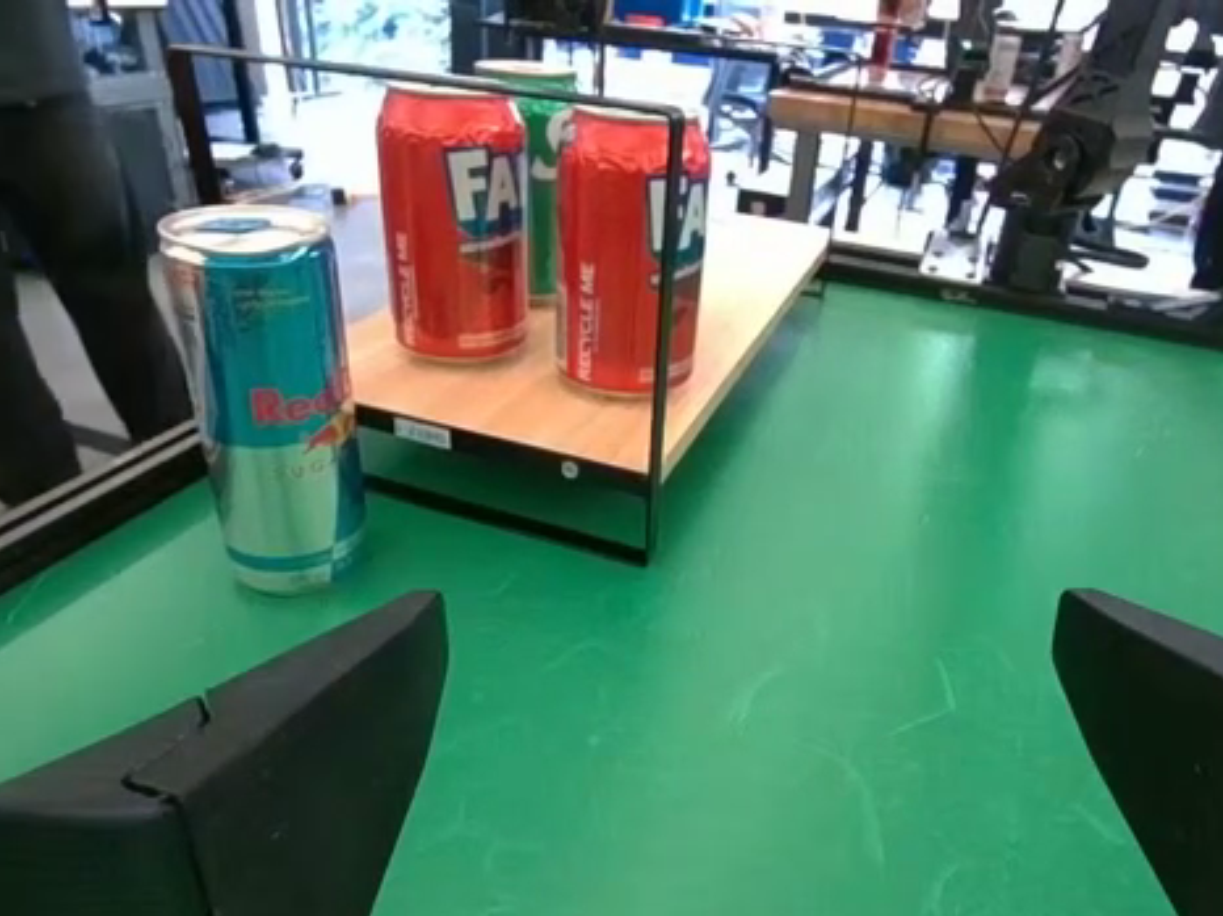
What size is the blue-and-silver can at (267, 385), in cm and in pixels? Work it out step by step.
True size: about 14.2 cm
Edges: (242, 203), (297, 591)
Apparent size = sqrt((297 - 242)^2 + (591 - 203)^2) = 392 px
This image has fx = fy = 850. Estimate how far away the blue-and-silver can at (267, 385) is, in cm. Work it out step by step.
Distance from the camera = focal length * true size / apparent size = 850 * 14.2 / 392 = 30.8 cm
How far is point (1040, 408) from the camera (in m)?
0.550
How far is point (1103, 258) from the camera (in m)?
0.701
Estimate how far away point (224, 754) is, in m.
0.064
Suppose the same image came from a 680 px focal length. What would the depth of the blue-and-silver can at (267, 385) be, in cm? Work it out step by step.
Distance from the camera = focal length * true size / apparent size = 680 * 14.2 / 392 = 24.6 cm
